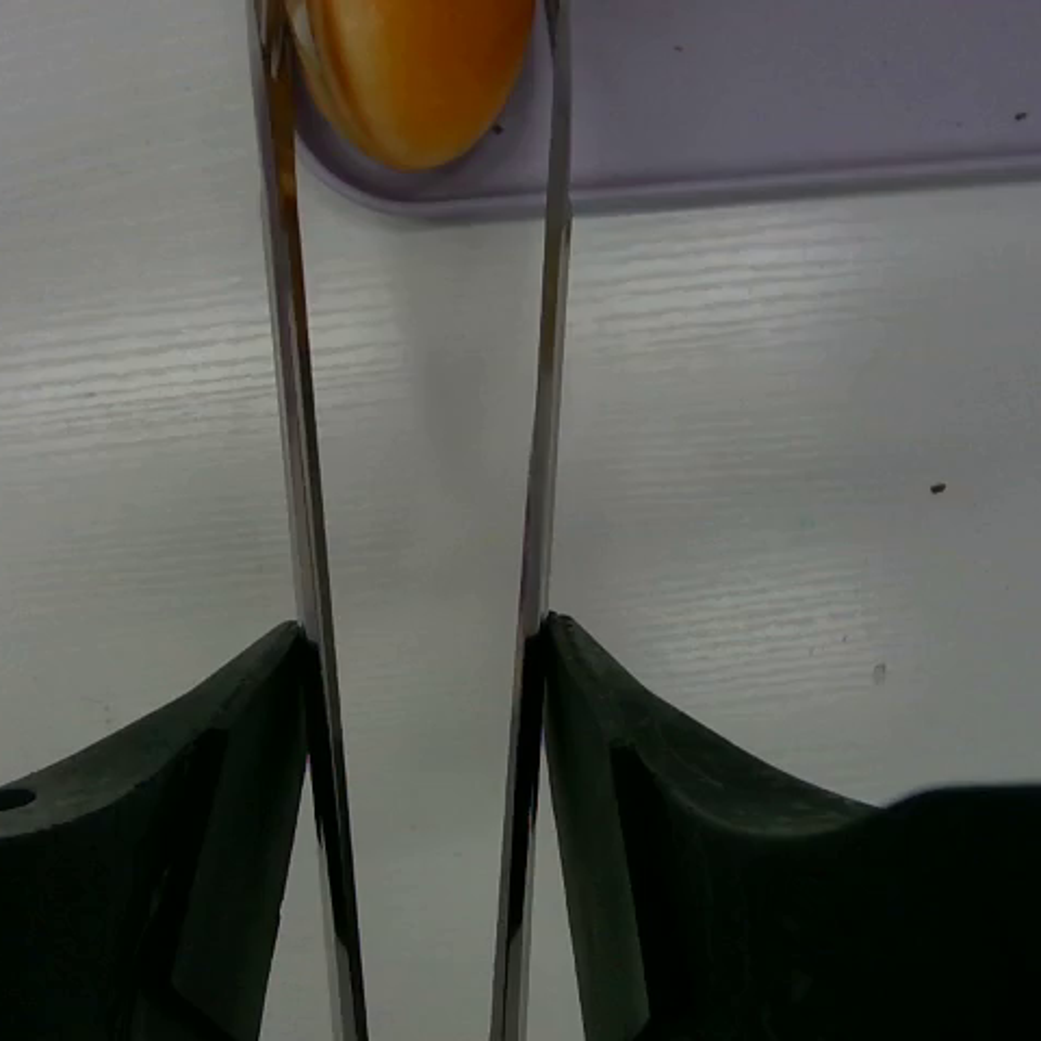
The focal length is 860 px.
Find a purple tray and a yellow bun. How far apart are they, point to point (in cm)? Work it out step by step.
Purple tray: at (705, 98), depth ≈ 19.9 cm
Yellow bun: at (413, 76), depth ≈ 16.4 cm
Offset across the image ≈ 6.8 cm
Depth offset = 19.9 − 16.4 = 3.5 cm
Straight-line distance = √(offset across the image² + depth offset²) = √(6.8² + 3.5²) = 7.6 cm
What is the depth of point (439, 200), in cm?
20.8
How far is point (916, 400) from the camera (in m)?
0.210
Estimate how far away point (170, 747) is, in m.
0.090
